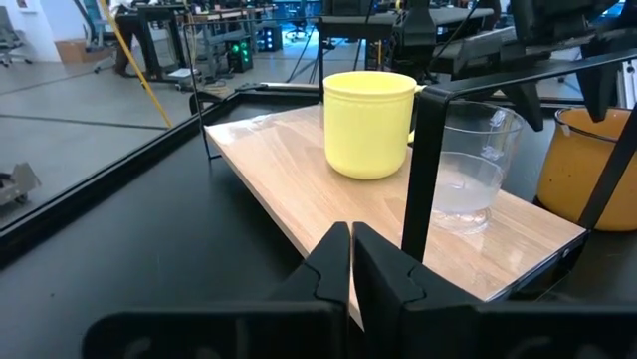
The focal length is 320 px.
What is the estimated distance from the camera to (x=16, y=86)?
4.14 metres

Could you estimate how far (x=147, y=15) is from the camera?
3837 mm

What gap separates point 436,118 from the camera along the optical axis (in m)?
0.10

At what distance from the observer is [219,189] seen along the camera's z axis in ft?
1.36

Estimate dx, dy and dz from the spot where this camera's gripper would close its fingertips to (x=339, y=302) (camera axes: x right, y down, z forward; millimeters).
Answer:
(-7, 2, -52)

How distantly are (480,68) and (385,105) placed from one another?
134mm

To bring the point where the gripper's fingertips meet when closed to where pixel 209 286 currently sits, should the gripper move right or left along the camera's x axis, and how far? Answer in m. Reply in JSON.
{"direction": "left", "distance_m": 0.105}

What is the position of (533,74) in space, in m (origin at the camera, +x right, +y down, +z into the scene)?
(0.083, -0.042, 0.124)

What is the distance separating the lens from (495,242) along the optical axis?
0.24 meters

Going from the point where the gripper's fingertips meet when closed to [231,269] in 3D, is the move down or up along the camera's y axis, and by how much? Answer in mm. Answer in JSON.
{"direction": "down", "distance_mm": 59}

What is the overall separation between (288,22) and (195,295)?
534.3 cm

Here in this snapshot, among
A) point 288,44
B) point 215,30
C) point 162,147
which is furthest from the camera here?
point 288,44

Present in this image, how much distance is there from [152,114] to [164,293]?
3592mm

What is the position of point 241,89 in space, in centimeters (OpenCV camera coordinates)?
(-19.2, -22.5, 77.6)

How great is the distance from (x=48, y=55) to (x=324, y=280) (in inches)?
266.03

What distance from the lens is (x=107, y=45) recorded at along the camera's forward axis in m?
5.09

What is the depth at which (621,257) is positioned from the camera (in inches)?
11.22

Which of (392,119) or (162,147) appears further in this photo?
(162,147)

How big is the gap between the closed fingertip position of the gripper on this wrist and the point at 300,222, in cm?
16.8

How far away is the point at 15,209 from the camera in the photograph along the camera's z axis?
6.018 ft

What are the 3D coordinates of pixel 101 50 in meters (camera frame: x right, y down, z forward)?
(-3.505, -2.106, 5.082)

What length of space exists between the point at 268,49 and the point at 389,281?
225.66 inches

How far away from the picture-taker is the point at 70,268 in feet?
0.97

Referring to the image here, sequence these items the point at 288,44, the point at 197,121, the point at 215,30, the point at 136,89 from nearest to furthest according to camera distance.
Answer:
the point at 197,121 < the point at 136,89 < the point at 215,30 < the point at 288,44

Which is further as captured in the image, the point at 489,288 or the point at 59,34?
the point at 59,34

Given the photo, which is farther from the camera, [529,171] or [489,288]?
[529,171]

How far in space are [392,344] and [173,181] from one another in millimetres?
428
